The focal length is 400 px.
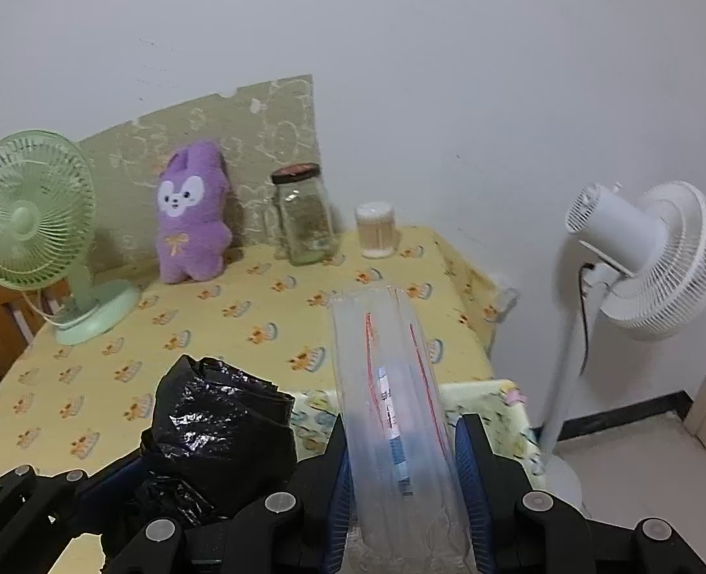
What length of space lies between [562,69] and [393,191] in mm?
371

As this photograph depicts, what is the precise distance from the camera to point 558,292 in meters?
0.748

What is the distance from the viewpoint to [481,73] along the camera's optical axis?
0.558 m

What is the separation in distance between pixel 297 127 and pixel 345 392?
582mm

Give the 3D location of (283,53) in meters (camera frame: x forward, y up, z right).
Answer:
(0.549, 0.370, -0.121)

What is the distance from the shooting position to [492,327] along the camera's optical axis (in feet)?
2.538

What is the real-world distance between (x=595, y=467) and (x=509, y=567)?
1.177m

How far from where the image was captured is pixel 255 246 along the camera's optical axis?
690mm

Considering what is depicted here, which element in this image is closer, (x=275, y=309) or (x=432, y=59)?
(x=275, y=309)

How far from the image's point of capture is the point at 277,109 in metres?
0.594

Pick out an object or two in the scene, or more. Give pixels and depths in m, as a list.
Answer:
- white floor fan [650, 263]: 0.492 m

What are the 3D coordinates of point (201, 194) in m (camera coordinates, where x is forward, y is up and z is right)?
(0.572, 0.144, -0.234)

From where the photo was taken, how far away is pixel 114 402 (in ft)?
1.222

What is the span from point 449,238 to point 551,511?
0.660m

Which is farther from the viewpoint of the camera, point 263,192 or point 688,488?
point 688,488

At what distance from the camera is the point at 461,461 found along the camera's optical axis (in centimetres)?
9.1

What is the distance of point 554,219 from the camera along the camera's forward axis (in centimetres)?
67.4

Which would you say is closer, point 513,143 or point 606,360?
point 513,143
